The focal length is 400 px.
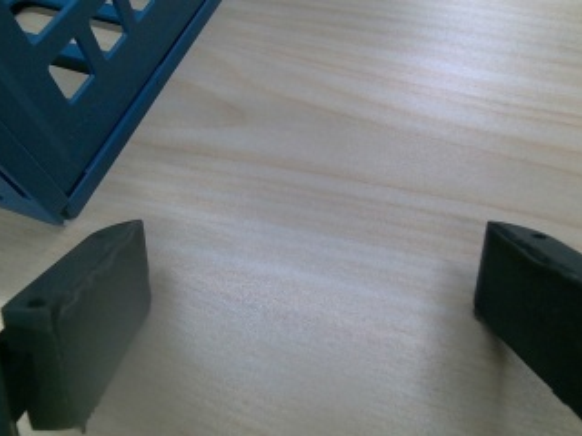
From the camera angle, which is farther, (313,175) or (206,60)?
(206,60)

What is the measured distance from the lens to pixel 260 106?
0.428 feet

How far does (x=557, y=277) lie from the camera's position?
0.216 ft

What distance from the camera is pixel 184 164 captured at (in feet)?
0.39

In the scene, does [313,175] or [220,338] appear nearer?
[220,338]

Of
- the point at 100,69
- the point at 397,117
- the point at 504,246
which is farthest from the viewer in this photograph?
the point at 397,117

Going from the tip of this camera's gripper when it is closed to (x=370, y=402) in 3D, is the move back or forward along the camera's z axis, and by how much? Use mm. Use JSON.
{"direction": "back", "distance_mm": 23}

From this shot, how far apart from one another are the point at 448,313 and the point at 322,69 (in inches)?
3.54

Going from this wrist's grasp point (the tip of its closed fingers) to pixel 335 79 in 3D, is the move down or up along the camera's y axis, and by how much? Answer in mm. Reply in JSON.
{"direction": "up", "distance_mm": 55}

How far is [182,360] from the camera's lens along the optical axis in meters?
0.09

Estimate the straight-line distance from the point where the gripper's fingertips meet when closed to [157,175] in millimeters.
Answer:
49

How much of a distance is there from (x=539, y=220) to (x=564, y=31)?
0.09 m

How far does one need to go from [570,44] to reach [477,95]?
4.8 cm

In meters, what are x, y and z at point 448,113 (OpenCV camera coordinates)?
(0.051, -0.034, 0.131)

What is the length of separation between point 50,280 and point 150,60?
89 mm

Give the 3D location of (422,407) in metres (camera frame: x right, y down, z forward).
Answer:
(0.030, 0.043, 0.089)

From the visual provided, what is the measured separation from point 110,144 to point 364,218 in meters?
0.08

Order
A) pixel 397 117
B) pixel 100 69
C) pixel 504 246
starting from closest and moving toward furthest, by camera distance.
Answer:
pixel 504 246 → pixel 100 69 → pixel 397 117

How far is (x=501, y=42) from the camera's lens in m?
0.15

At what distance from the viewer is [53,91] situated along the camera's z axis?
0.09 metres

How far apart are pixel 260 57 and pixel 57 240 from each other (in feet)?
0.30

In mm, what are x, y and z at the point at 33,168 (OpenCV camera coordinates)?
(-61, -12, 92)

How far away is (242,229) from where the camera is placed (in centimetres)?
10.9

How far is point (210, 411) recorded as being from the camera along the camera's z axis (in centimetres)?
8.7

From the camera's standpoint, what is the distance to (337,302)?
10.0 centimetres

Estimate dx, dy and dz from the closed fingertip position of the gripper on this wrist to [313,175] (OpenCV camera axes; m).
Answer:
(0.002, -0.019, 0.005)
